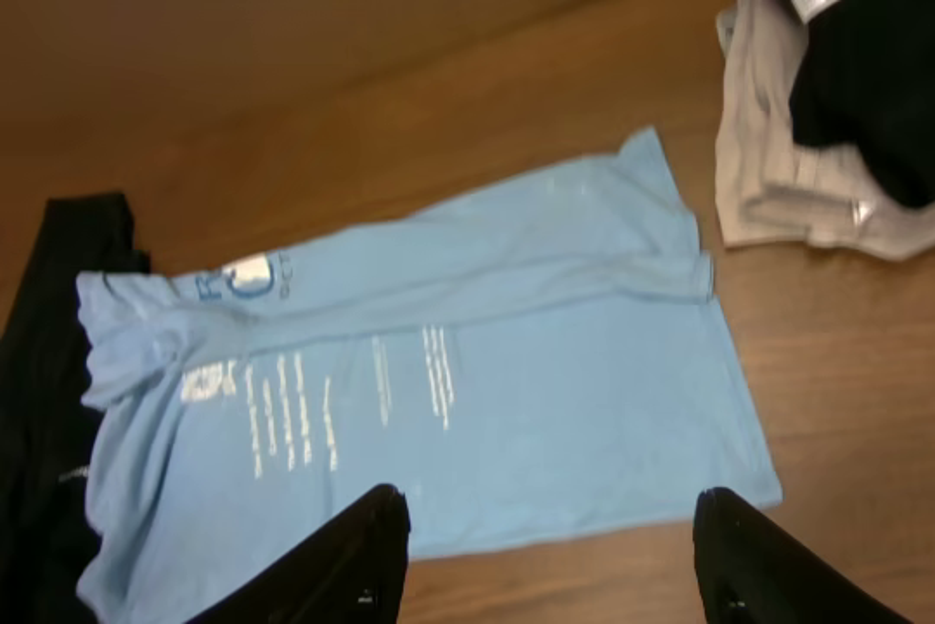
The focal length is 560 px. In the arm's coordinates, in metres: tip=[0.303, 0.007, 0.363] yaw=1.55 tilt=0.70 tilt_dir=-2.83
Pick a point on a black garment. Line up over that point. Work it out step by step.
Black garment: pixel (925, 70)
Where the gripper would land: (676, 457)
Gap right in the picture: about 0.159 m
Gap up in the picture: about 0.222 m
Picture right, in the arm's axes = (cos(yaw), sin(yaw)) = (cos(1.55), sin(1.55)) = (0.021, 1.000)
Picture up, in the arm's axes = (-sin(yaw), cos(yaw)) = (-1.000, 0.021)
Move = gap right * picture right + gap up * picture up = 0.159 * (0.021, 1.000) + 0.222 * (-1.000, 0.021) = (-0.219, 0.164) m
New position = tip + move = (0.303, 0.007) + (-0.219, 0.164) = (0.084, 0.171) m
Distance to move = sqrt((-0.219)^2 + 0.164^2) = 0.274 m
Already lined up (within 0.02 m)? 0.274 >= 0.02, so no
